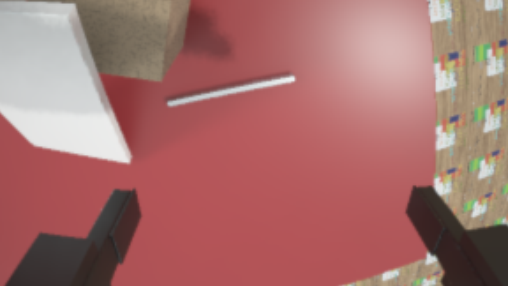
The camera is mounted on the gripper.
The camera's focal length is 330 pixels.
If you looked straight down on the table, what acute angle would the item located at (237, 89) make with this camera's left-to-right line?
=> around 10 degrees
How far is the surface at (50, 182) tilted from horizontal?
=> around 0 degrees
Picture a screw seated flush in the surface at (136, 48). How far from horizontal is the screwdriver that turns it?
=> around 90 degrees
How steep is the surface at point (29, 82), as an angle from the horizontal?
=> around 39 degrees
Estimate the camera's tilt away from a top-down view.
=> around 30 degrees
